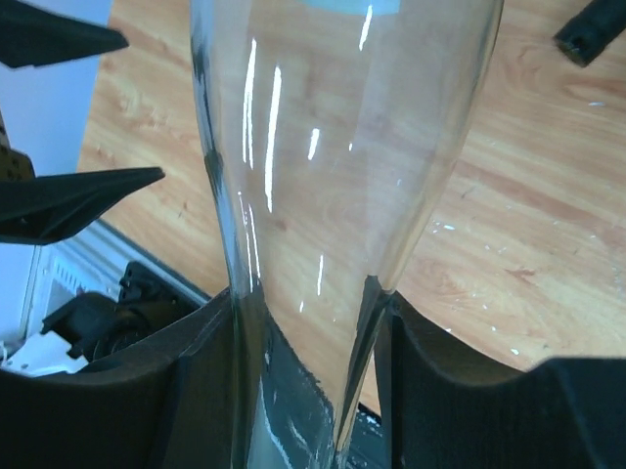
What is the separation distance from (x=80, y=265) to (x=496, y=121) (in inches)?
23.97

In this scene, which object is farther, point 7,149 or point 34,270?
point 34,270

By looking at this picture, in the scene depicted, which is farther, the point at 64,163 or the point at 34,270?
the point at 34,270

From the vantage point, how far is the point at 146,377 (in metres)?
0.06

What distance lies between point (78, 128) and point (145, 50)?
0.604 feet

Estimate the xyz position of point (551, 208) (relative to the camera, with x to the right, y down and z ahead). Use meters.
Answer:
(0.201, -0.022, 0.344)

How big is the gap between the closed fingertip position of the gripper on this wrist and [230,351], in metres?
0.04

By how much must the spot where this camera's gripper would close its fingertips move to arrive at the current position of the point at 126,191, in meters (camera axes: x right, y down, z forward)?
(-0.116, -0.045, 0.117)

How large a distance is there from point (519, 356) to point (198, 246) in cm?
38.2

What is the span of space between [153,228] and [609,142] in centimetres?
51.8

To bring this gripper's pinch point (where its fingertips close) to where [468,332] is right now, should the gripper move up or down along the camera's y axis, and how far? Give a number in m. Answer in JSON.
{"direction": "down", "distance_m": 0.073}

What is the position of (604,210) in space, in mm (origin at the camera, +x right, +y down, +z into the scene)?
(235, -19, 326)

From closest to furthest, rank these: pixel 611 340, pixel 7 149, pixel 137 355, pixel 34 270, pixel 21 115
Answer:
pixel 137 355 → pixel 7 149 → pixel 611 340 → pixel 21 115 → pixel 34 270

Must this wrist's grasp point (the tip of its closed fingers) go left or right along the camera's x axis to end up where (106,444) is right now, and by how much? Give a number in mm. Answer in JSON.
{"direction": "left", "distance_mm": 28}

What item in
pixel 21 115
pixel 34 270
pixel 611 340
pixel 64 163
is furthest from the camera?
pixel 34 270

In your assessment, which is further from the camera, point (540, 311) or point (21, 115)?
point (21, 115)

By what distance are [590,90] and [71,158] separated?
679 mm

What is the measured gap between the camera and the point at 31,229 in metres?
0.25

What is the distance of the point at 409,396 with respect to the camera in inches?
3.11

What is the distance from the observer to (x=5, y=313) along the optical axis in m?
0.72

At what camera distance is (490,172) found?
0.36 meters

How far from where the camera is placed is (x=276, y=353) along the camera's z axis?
0.10 meters

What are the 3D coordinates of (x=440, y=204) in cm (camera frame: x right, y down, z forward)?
(12.0, -2.8, 38.8)

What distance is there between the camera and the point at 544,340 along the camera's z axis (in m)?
0.36

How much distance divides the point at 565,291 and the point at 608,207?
0.08 m

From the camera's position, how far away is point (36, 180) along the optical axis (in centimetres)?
22.3

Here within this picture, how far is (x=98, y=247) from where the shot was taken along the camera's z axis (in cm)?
62.9
